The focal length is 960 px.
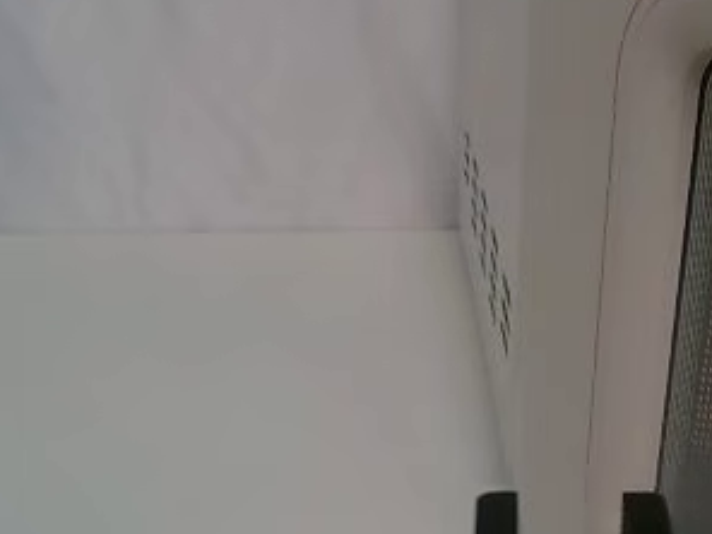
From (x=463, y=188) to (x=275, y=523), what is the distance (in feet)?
0.76

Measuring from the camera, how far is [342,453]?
0.41m

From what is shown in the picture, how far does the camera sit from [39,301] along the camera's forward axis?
0.52m

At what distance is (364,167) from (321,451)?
212 millimetres

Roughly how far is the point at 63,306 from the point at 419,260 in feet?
0.62

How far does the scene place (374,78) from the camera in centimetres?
54.5

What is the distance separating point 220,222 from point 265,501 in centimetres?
24.4

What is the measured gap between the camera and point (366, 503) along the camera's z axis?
0.38 m

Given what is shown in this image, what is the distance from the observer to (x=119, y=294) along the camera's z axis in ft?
1.73

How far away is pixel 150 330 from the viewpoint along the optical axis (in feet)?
1.62

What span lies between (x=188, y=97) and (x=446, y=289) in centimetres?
18.3

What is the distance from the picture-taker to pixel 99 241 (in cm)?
58.7

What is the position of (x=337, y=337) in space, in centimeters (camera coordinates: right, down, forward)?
(-0.7, 3.5, 48.5)

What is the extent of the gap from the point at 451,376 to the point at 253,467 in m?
0.10

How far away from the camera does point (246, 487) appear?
39.3 cm

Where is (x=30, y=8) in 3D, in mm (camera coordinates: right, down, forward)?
(-174, -141, 540)

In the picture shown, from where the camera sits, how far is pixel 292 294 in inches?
20.61

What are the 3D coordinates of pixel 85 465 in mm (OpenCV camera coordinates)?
(-105, 78, 407)
